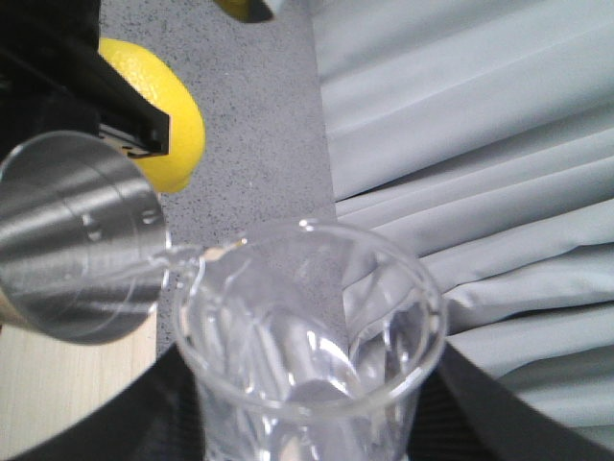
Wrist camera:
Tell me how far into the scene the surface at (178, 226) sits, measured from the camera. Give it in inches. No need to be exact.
Maybe 13 in.
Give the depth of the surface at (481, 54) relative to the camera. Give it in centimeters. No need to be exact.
Roughly 62 cm.
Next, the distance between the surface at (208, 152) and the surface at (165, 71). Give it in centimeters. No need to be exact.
16 cm or so.
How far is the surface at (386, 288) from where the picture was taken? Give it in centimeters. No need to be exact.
I'd say 11 cm.
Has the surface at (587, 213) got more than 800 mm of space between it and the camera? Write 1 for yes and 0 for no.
0
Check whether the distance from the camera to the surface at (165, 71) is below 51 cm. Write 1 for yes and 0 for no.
1
